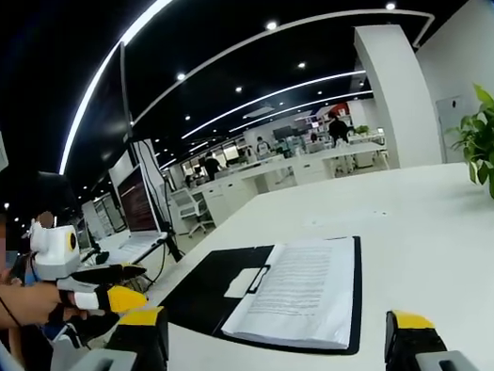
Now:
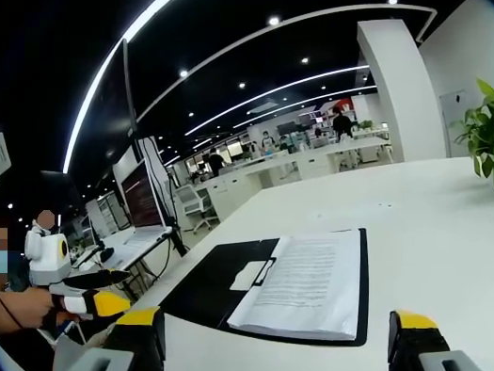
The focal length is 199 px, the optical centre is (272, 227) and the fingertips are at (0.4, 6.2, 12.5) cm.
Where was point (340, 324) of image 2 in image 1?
[333, 333]
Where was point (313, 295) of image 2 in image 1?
[306, 303]
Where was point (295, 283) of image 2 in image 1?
[289, 292]
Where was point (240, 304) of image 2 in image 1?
[234, 312]
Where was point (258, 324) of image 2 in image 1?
[252, 332]
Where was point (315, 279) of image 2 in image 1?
[309, 287]
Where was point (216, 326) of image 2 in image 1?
[211, 333]
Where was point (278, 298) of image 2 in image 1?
[272, 306]
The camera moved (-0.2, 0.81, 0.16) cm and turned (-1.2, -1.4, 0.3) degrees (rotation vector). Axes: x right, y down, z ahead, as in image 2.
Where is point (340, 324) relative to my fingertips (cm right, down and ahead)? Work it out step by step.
Same point in image 1: (333, 333)
Lens distortion: too large to triangulate
Depth by eye ≈ 24.0 cm
Right of the camera ≈ 9.3 cm
Down from the camera ≈ 13.3 cm
From the fingertips = (right, down, depth) - fingertips = (9.3, 13.3, 24.0) - (0.4, 6.2, 12.5) = (8.9, 7.1, 11.5) cm
Would the fingertips close on that exact spot? no
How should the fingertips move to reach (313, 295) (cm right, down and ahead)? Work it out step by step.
Same point in image 1: (306, 303)
Lens distortion: small
Without the rotation = (306, 303) rotated by (1.2, 1.4, -0.3) degrees = (311, 298)
Disparity in y = 298 - 295 = 3 px, too small to triangulate
Depth by eye ≈ 31.5 cm
Right of the camera ≈ 6.8 cm
Down from the camera ≈ 11.3 cm
From the fingertips = (right, down, depth) - fingertips = (6.8, 11.3, 31.5) - (0.4, 6.2, 12.5) = (6.4, 5.1, 19.0) cm
Would the fingertips close on that exact spot? no
